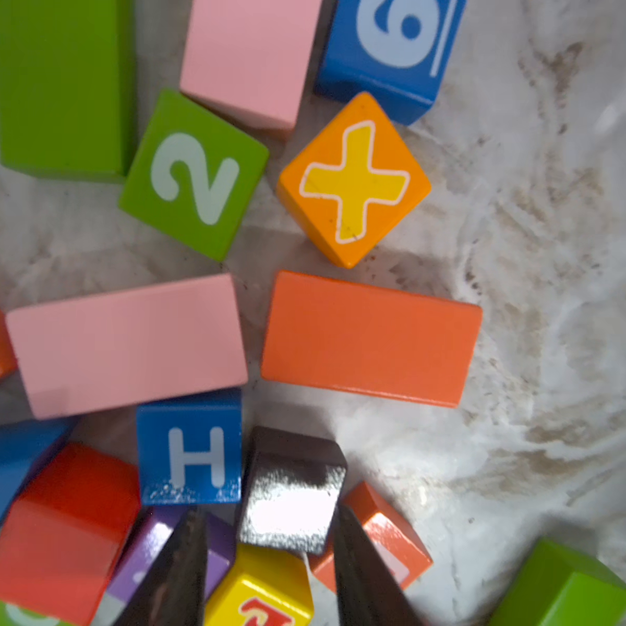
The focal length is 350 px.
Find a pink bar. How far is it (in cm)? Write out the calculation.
Pixel: (248, 46)
Opposite edges: (186, 44), (306, 67)
Size in the image = √((306 - 186)² + (67 - 44)²) = 122 px
Real size ≈ 2.9 cm
Distance from the camera = focal length · real size / size in the image = 350 · 2.9 / 122 = 8.3 cm
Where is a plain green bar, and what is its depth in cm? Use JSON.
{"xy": [60, 46], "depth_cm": 8.0}
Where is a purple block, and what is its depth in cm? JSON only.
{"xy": [161, 520], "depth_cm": 10.7}
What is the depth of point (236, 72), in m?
0.083
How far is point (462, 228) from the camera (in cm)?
11.0
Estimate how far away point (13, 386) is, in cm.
10.8
